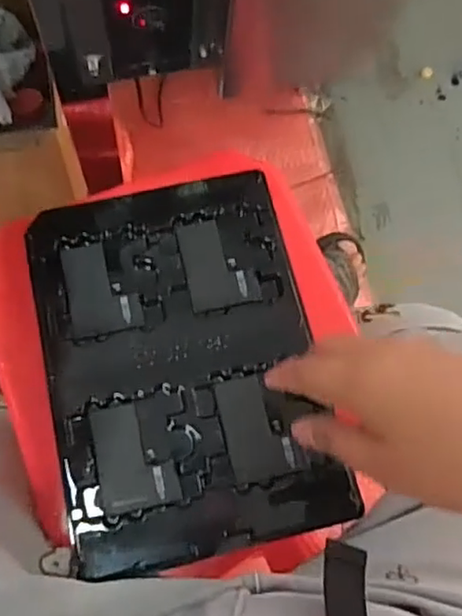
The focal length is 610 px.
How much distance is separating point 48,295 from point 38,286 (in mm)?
12

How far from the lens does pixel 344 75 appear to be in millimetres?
1185

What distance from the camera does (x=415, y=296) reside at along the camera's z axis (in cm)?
108.8

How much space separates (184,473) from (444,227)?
0.834 meters

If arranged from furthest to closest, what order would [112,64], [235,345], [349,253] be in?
[349,253]
[235,345]
[112,64]

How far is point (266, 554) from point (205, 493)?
0.060 m

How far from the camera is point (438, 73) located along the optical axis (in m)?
1.217

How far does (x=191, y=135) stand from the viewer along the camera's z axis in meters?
1.056

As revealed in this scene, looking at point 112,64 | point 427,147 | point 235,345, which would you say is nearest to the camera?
point 112,64

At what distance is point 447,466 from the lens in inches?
10.28

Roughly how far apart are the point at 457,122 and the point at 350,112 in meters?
0.217

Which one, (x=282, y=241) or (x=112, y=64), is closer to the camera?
(x=112, y=64)

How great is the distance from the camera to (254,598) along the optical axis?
0.366 metres

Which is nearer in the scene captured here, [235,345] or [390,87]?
[235,345]

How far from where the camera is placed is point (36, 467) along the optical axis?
0.492m

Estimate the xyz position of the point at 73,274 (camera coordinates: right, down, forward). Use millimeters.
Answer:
(-132, -28, 506)

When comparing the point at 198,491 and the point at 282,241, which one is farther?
the point at 282,241

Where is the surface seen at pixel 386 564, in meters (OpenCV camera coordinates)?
(0.107, 0.177, 0.451)

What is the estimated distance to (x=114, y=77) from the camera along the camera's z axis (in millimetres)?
450

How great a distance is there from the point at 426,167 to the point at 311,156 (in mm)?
240

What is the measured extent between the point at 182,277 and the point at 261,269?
0.068m

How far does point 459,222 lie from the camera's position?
3.781 feet

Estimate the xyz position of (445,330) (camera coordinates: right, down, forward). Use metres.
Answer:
(0.233, 0.023, 0.688)
